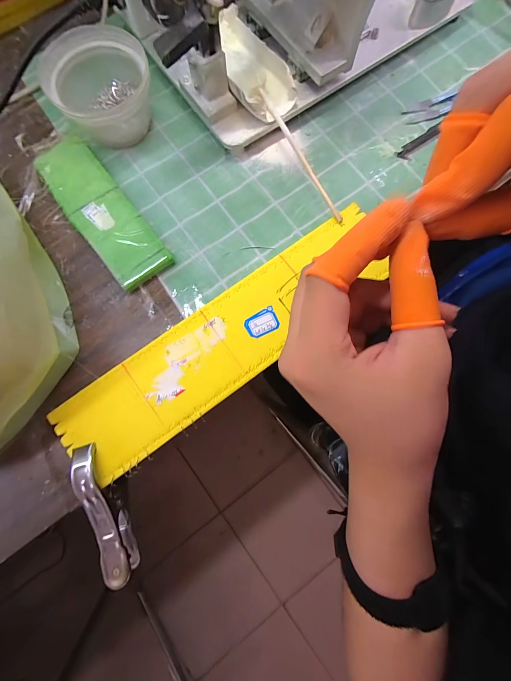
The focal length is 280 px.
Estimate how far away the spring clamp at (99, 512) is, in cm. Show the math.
Opposite edges: (79, 447), (125, 585)
Actual span ≈ 12.7 cm
Apparent span = √((125 - 79)² + (585 - 447)²) = 145 px
Depth = focal length × actual span / apparent span = 280 × 12.7 / 145 = 24.5 cm
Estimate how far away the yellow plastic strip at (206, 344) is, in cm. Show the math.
Opposite edges: (55, 433), (364, 215)
Actual span ≈ 35.4 cm
Apparent span = √((364 - 55)² + (433 - 215)²) = 378 px
Depth = focal length × actual span / apparent span = 280 × 35.4 / 378 = 26.2 cm
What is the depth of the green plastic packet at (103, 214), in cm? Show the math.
Opposite edges: (50, 147), (151, 278)
Actual span ≈ 16.8 cm
Apparent span = √((151 - 50)² + (278 - 147)²) = 165 px
Depth = focal length × actual span / apparent span = 280 × 16.8 / 165 = 28.5 cm
